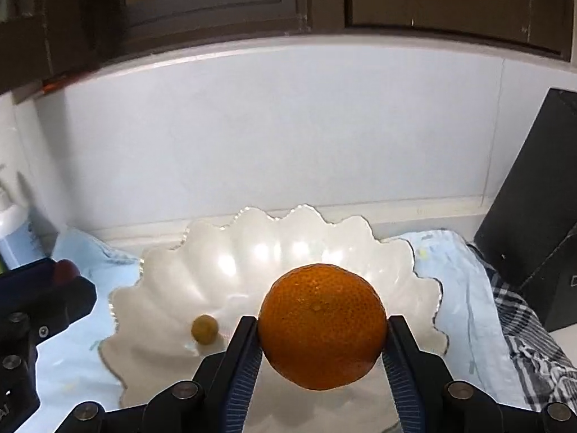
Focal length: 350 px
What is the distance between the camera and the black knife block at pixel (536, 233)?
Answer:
Roughly 0.296 metres.
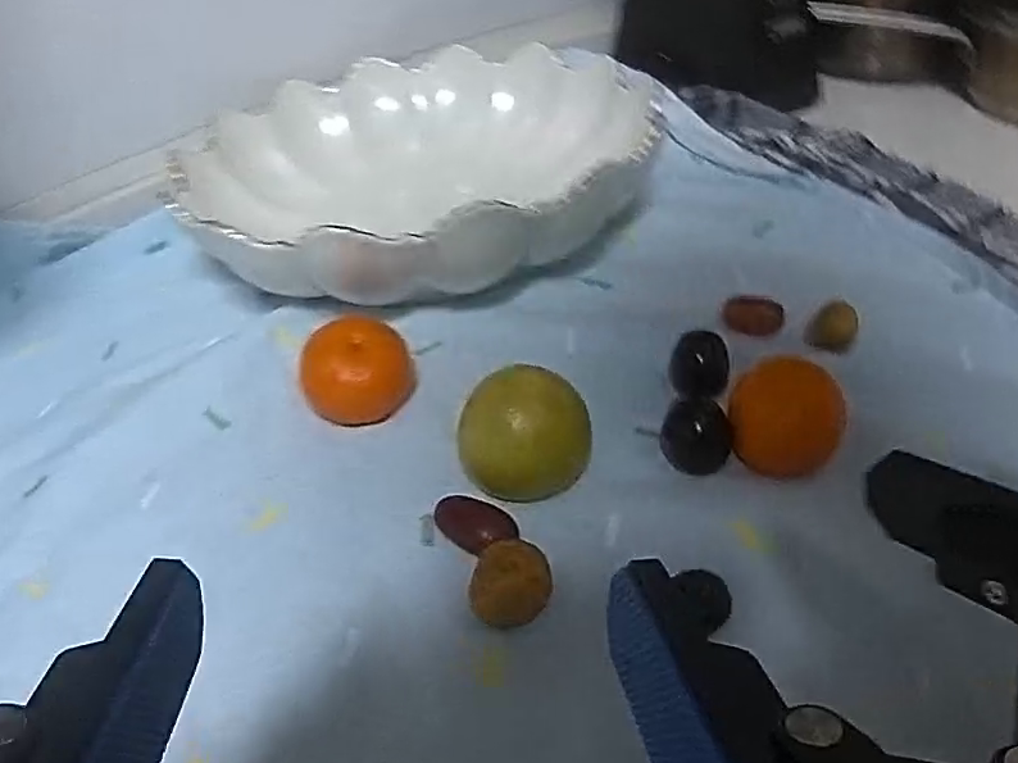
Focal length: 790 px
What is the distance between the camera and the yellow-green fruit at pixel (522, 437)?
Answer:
Roughly 0.263 metres.
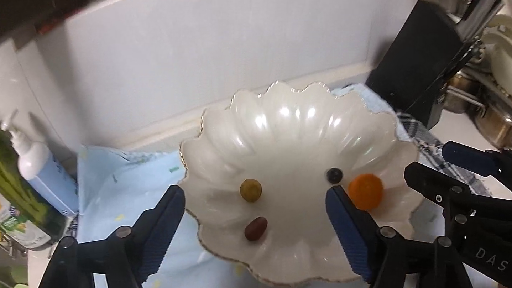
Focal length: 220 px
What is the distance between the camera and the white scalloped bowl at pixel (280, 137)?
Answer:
Roughly 0.325 metres.
